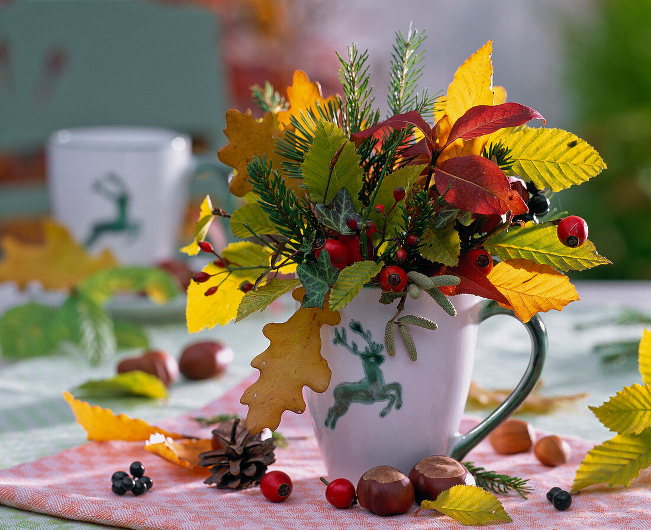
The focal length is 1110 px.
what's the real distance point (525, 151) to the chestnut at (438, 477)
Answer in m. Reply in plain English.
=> The 3D distance between point (525, 151) and the chestnut at (438, 477) comes to 0.147 metres.
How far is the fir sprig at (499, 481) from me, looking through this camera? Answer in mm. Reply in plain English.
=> From where the picture was taken, the fir sprig at (499, 481) is about 507 millimetres away.
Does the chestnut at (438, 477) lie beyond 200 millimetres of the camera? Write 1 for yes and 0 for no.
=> 1
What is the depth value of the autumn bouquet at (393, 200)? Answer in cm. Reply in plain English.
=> From the viewpoint of this photo, the autumn bouquet at (393, 200) is 47.6 centimetres away.
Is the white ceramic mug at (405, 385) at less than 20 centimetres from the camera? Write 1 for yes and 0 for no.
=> 0
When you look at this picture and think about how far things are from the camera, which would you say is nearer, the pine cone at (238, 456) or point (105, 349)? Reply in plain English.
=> Between point (105, 349) and the pine cone at (238, 456), the nearer to the camera turns out to be the pine cone at (238, 456).
